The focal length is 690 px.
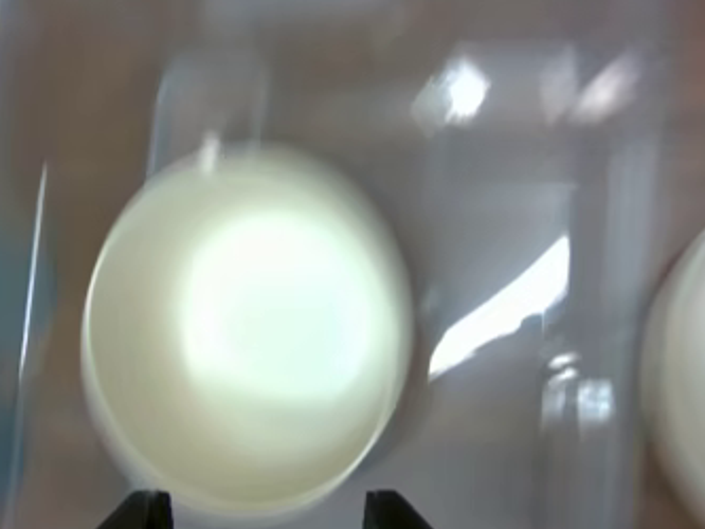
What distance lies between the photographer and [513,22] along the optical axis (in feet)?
1.225

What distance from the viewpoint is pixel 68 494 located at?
41.3cm

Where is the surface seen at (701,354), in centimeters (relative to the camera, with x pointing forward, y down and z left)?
(33.8, 4.2, -15.8)

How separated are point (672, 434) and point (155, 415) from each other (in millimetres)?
251

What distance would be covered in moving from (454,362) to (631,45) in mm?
179

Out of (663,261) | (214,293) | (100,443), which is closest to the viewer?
(663,261)

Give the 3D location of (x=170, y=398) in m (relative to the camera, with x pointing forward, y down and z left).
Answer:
(0.362, 0.073, 0.099)

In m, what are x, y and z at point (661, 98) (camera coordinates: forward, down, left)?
(0.353, -0.079, -0.146)

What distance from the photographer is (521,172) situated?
1.195 ft

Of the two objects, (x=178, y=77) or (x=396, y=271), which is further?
(x=178, y=77)

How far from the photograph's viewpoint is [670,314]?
0.343 m

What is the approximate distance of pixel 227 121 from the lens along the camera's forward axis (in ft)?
1.334

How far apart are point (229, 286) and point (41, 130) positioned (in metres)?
0.126

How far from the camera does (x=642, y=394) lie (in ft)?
1.122

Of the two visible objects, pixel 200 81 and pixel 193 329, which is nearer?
pixel 193 329

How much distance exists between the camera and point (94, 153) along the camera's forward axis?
0.431 metres

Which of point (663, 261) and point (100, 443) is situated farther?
point (100, 443)

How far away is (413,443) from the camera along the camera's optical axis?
0.365m

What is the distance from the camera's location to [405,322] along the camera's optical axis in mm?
371

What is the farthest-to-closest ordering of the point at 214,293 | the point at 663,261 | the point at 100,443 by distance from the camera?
1. the point at 100,443
2. the point at 214,293
3. the point at 663,261

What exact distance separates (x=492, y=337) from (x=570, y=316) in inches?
1.50

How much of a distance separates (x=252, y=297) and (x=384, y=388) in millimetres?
84

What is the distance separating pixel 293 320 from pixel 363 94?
0.132m
